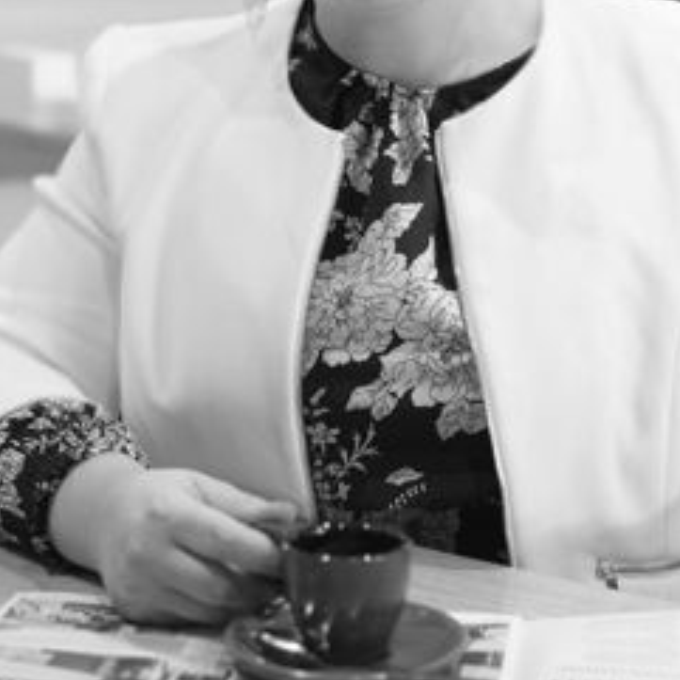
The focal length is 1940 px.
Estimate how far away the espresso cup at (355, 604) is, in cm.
98.2
